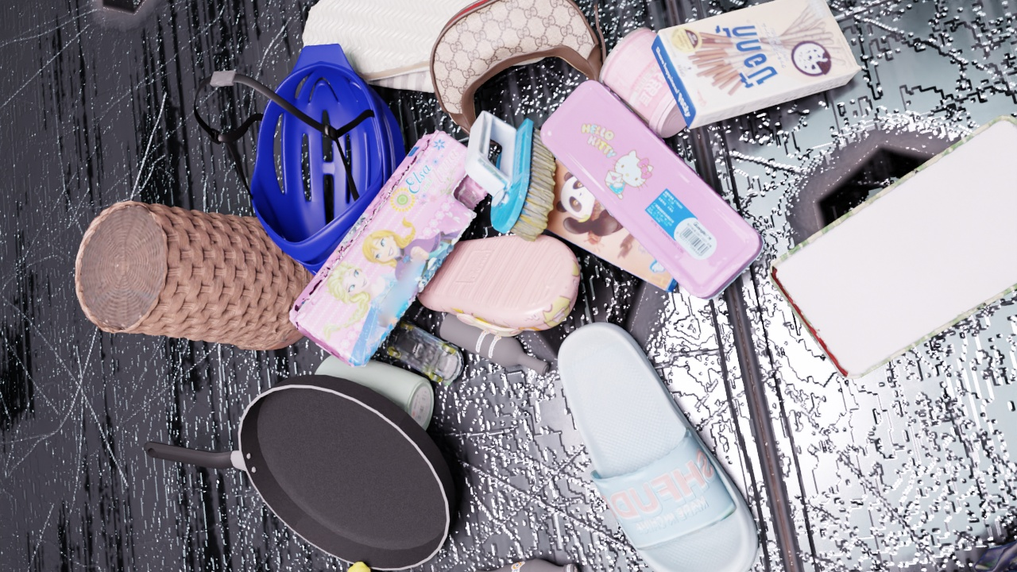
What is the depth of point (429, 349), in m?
0.72
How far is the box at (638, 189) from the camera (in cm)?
61.8
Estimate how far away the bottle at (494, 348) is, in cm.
70.5
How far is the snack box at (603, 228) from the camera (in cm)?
66.4
